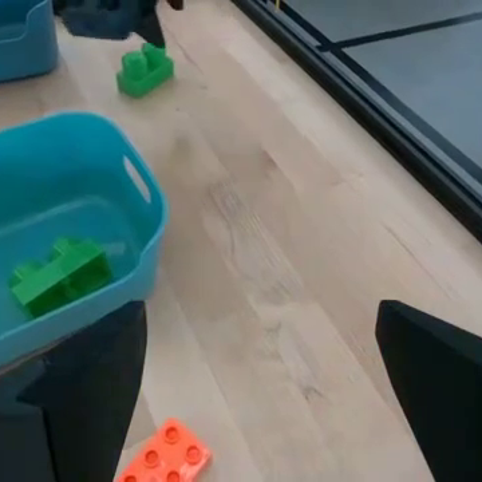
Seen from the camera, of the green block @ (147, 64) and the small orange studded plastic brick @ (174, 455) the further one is the green block.
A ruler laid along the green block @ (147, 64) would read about 6.2 centimetres.
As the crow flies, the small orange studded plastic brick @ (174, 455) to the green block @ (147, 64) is 38.8 centimetres.
